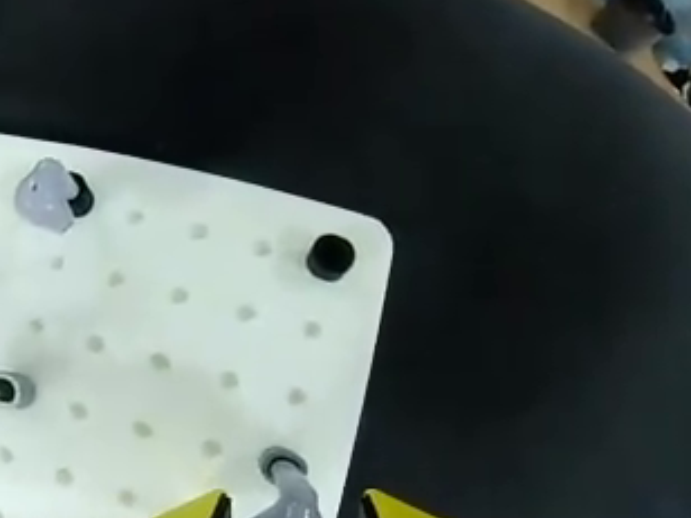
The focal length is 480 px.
Relative to the camera, the grey earbud at (286,516) sits at a depth of 9 cm.
The point at (93,445) has a depth from the camera of 11 cm.
Measured from the camera, the point at (200,202) is 14 cm away.
The point at (68,516) appears at a camera distance of 10 cm.
In this image, the depth of the point at (279,182) is roughly 16 cm.
Straight-line distance, the point at (200,202) to the grey earbud at (286,516): 9 cm.
